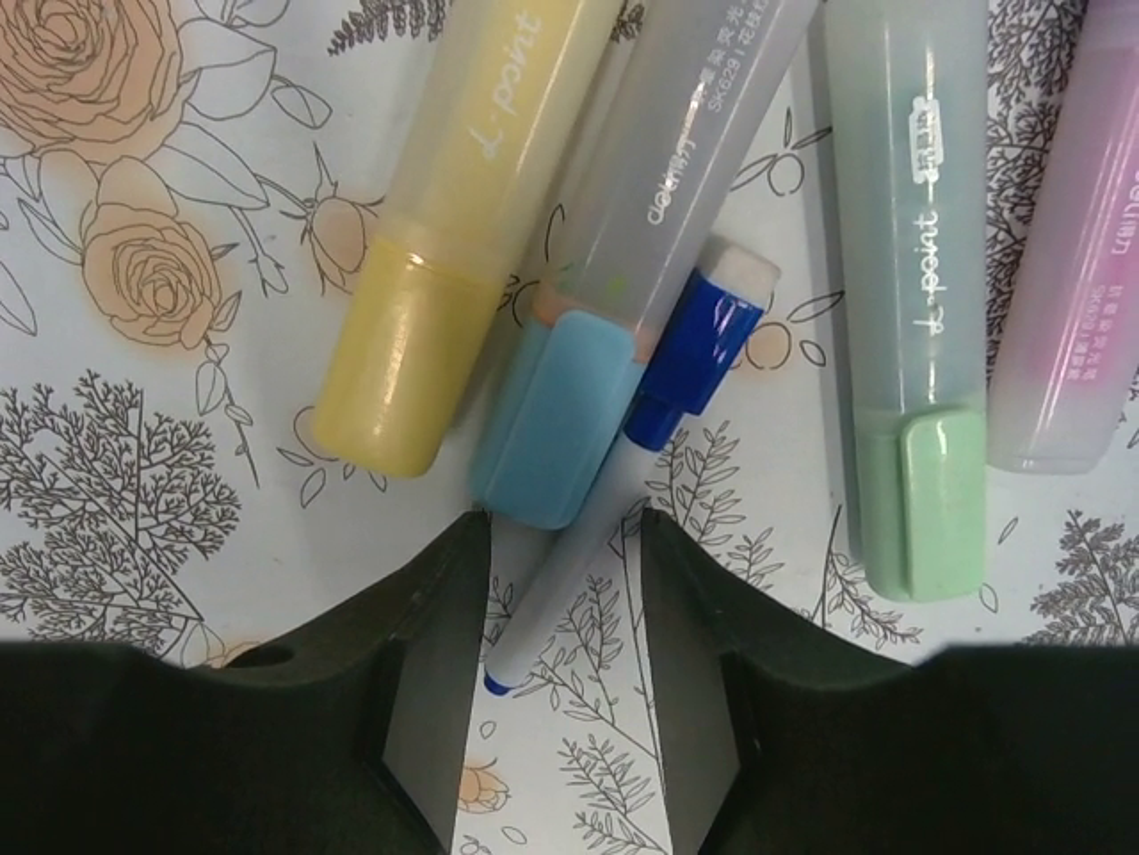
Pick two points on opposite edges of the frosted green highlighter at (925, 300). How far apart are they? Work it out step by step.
True size ≈ 2.3 cm
Edge pixels: (848, 300), (985, 300)
Size in the image = 985 − 848 = 137 px
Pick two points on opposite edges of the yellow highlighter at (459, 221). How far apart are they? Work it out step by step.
True size ≈ 2.5 cm
Edge pixels: (386, 194), (525, 246)
Size in the image = √((525 − 386)² + (246 − 194)²) = 148 px
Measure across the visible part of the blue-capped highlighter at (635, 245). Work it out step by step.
True size ≈ 2.2 cm
Edge pixels: (568, 214), (689, 271)
Size in the image = √((689 − 568)² + (271 − 214)²) = 134 px
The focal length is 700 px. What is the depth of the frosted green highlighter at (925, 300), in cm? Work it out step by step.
Depth = focal length × true size ÷ size in the image = 700 × 2.3 ÷ 137 = 11.8 cm
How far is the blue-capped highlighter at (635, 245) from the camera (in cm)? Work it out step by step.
Depth = focal length × true size ÷ size in the image = 700 × 2.2 ÷ 134 = 11.5 cm
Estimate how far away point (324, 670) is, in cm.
6.5
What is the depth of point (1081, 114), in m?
0.112
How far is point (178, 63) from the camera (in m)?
0.117
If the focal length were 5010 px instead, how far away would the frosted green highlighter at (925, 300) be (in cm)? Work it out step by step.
Depth = focal length × true size ÷ size in the image = 5010 × 2.3 ÷ 137 = 84.1 cm
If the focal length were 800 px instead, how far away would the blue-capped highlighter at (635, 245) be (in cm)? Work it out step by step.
Depth = focal length × true size ÷ size in the image = 800 × 2.2 ÷ 134 = 13.1 cm
